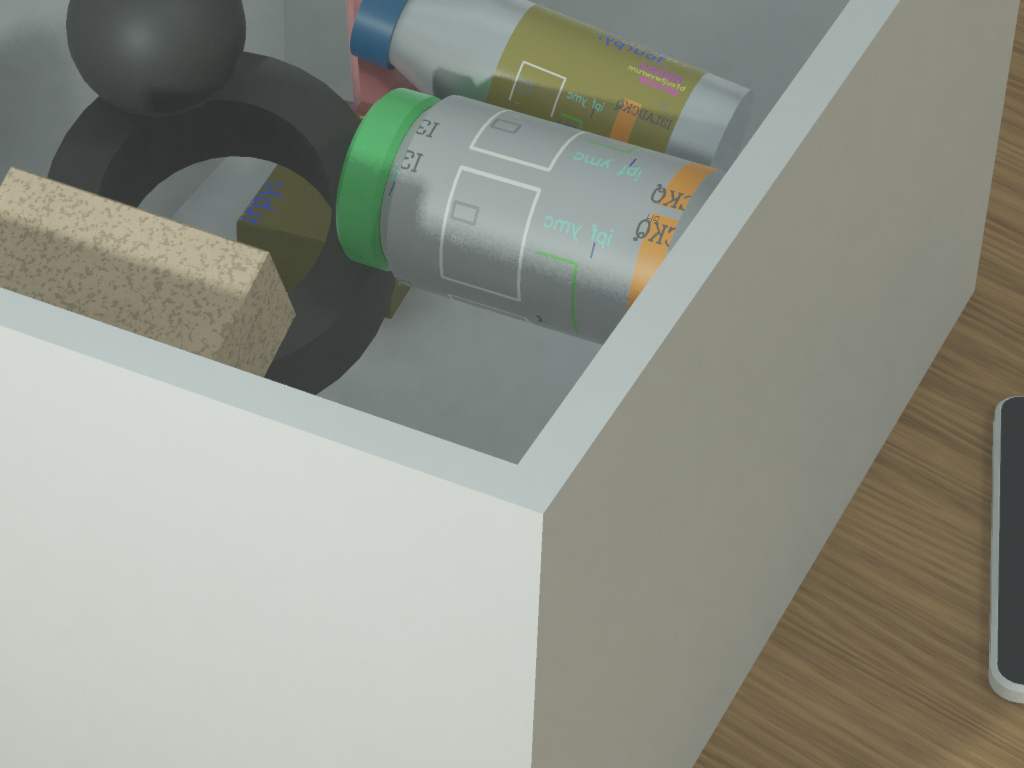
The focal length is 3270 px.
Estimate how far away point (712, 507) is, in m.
0.96
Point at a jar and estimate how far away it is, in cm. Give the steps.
Pixel: (513, 210)
Opposite edges: (493, 311), (548, 121)
Span in the image = sqrt((548 - 493)**2 + (311 - 121)**2) = 198 px
Actual span ~ 6.0 cm
Depth = focal length * actual span / span in the image = 3270 * 6.0 / 198 = 99.1 cm
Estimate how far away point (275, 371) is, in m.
1.04
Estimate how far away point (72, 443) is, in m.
0.87
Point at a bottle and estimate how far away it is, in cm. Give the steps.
Pixel: (556, 73)
Opposite edges: (356, 17), (749, 118)
Span in the image = sqrt((749 - 356)**2 + (118 - 17)**2) = 406 px
Actual span ~ 13.0 cm
Depth = focal length * actual span / span in the image = 3270 * 13.0 / 406 = 104.7 cm
